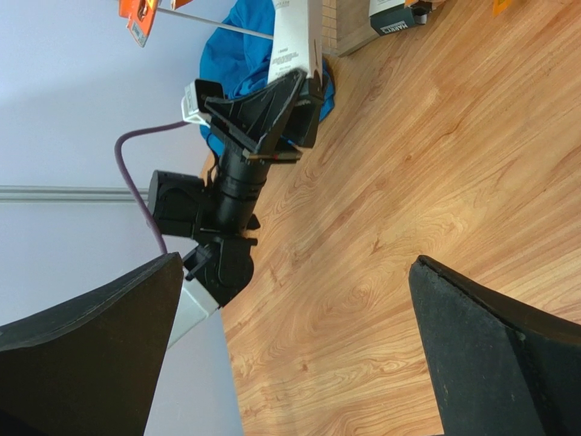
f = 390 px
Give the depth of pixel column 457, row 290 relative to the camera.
about 4.1 inches
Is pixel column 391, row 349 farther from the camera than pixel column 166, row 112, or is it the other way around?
pixel column 166, row 112
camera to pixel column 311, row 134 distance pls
about 16.2 inches
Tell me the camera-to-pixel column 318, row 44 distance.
about 14.7 inches
